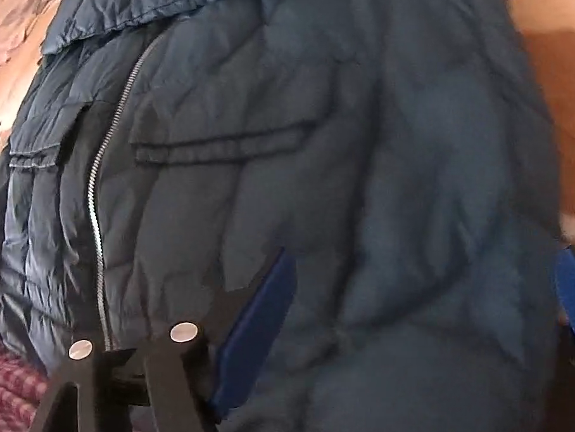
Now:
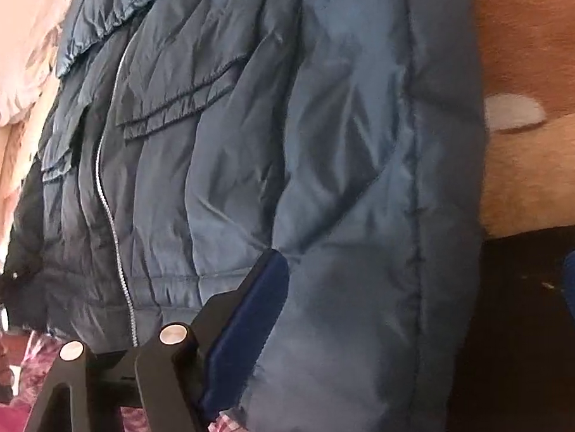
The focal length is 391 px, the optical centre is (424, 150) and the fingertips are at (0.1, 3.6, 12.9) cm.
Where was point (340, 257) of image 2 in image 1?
[435, 339]
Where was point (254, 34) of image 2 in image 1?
[329, 102]
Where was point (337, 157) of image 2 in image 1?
[433, 250]
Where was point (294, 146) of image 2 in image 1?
[383, 233]
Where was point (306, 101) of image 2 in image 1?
[396, 191]
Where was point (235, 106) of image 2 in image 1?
[307, 172]
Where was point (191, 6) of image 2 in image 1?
[238, 41]
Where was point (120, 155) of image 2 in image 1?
[128, 175]
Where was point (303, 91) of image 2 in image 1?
[391, 180]
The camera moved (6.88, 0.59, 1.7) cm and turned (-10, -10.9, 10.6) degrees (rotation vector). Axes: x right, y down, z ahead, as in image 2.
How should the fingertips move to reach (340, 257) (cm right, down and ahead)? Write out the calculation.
Same point in image 1: (435, 339)
Lens distortion: large, but it mostly cancels out here
Without the rotation = (435, 339) rotated by (10, 10.9, -10.6) degrees = (535, 253)
Parallax in x = 535 − 340 = 195 px
Pixels from centre = 535 − 424 = 111 px
Depth = (focal length × move right − pixels from centre × move ahead) / parallax = (391 × 6.88 − 111 × 1.7) / 195 = (2690.08 − 188.7) / 195 = 2501.38 / 195 = 12.8 cm
Right of the camera ≈ -2.9 cm
Down from the camera ≈ 3.6 cm
From the fingertips = (right, down, depth) − fingertips = (-2.9, 3.6, 12.8) − (0.1, 3.6, 12.9) = (-3.0, 0.0, -0.1) cm
Between the fingers? maybe
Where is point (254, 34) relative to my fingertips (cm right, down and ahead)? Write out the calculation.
Same point in image 1: (329, 102)
Lens distortion: too large to triangulate
Estimated depth ≈ 18.2 cm
Right of the camera ≈ -8.7 cm
Down from the camera ≈ -6.0 cm
From the fingertips = (right, down, depth) − fingertips = (-8.7, -6.0, 18.2) − (0.1, 3.6, 12.9) = (-8.8, -9.6, 5.3) cm
Between the fingers? no
